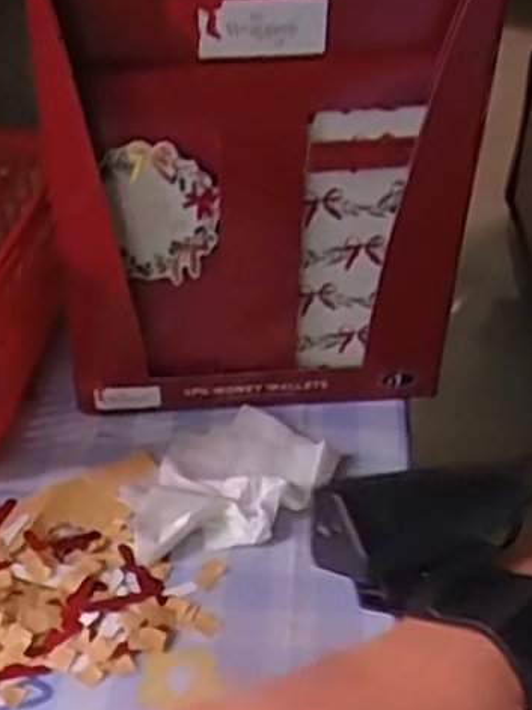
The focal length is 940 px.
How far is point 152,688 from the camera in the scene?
373 mm

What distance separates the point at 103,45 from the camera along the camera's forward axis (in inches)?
16.48

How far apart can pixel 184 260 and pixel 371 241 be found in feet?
0.302

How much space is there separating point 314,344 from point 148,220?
0.116 meters

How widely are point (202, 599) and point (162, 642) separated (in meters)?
0.031

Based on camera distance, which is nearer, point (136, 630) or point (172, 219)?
point (136, 630)

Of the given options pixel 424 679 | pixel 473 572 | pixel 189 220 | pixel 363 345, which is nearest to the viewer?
pixel 424 679

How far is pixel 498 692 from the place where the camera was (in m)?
0.270

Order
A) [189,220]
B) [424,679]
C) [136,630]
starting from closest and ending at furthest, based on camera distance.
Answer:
[424,679]
[136,630]
[189,220]

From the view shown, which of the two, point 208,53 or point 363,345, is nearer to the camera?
point 208,53

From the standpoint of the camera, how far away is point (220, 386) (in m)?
0.514

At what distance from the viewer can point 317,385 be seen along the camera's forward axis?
522 mm

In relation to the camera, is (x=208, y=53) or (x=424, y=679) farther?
(x=208, y=53)

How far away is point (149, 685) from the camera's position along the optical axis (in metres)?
0.373

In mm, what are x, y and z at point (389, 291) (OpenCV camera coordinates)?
(62, -32, 496)

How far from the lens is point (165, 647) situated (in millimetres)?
391

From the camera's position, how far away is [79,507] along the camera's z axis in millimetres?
458

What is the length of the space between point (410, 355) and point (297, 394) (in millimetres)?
64

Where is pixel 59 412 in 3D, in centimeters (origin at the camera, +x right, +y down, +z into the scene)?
(-11.8, 3.3, 52.8)

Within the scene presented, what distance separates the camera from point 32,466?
491 mm

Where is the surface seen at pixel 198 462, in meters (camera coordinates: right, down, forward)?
(-0.035, 0.056, 0.483)

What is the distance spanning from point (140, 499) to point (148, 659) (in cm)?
8.1

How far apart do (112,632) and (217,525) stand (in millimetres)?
77
